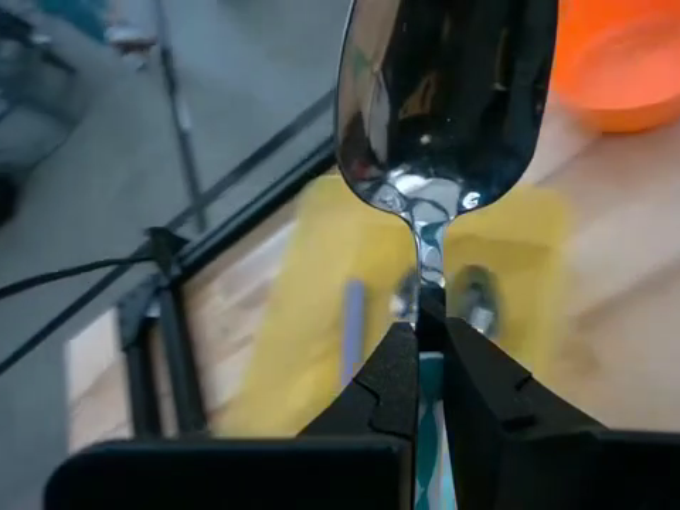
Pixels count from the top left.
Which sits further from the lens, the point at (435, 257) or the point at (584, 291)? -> the point at (584, 291)
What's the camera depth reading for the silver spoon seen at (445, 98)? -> 101 millimeters
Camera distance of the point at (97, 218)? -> 2399 millimeters
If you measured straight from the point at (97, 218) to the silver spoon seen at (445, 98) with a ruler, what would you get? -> 2611 millimeters
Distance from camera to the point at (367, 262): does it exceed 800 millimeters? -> nope
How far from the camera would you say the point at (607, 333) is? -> 261 millimeters
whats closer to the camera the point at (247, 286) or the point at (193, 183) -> the point at (247, 286)
